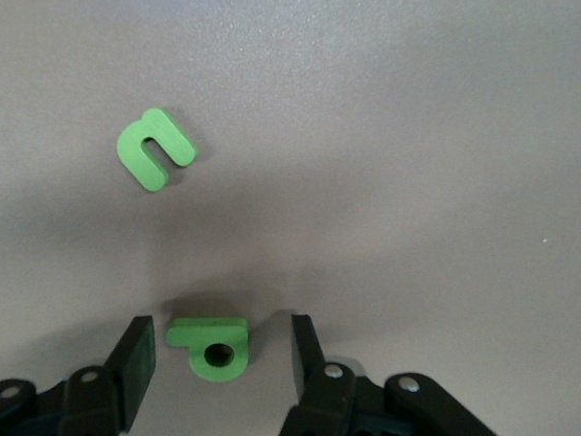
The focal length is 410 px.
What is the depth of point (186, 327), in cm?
15.5
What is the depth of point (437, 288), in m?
0.16
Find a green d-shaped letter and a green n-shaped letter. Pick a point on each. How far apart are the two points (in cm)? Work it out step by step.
Green d-shaped letter: at (217, 341), depth: about 15.6 cm
Green n-shaped letter: at (157, 127), depth: about 14.2 cm
Difference in the image plane: about 8.3 cm
Depth difference = 15.6 - 14.2 = 1.4 cm
Straight-line distance = sqrt(difference in the image plane^2 + depth difference^2) = sqrt(8.3^2 + 1.4^2) = 8.4 cm
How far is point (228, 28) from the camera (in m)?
0.14
